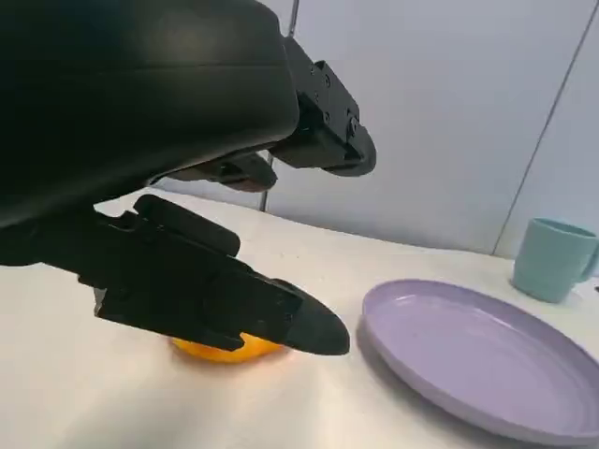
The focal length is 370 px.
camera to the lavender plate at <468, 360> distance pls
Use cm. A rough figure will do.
Approximately 31 cm

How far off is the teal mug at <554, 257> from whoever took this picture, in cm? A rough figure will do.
Approximately 45 cm

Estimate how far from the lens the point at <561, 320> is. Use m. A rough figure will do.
Approximately 0.43 m

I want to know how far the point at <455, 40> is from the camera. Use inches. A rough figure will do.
Approximately 19 in

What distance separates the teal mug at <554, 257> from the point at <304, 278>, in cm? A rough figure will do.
Approximately 32 cm

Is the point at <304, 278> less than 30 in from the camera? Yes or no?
Yes

